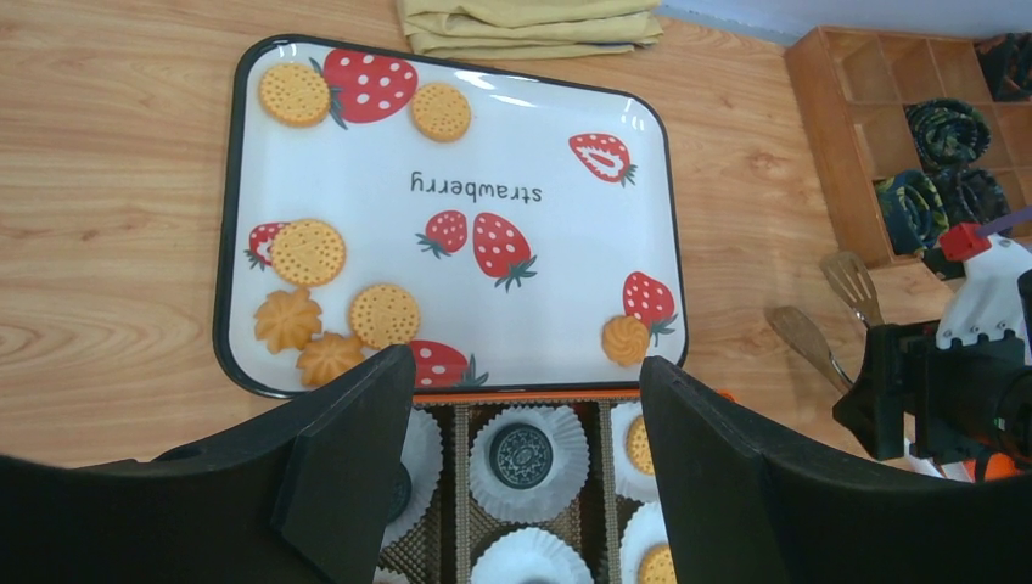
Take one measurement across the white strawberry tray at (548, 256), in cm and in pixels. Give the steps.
Real size ~ 35.8 cm
Edge pixels: (223, 219), (674, 203)
Size in the image = sqrt((674 - 223)**2 + (219 - 203)**2) = 451 px
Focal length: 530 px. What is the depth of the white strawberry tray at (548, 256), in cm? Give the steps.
Distance = focal length * real size / size in the image = 530 * 35.8 / 451 = 42.1 cm
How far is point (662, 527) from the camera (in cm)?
41.0
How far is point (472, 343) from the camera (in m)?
0.395
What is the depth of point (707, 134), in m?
0.524
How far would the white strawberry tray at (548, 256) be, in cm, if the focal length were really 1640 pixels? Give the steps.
Distance = focal length * real size / size in the image = 1640 * 35.8 / 451 = 130.2 cm
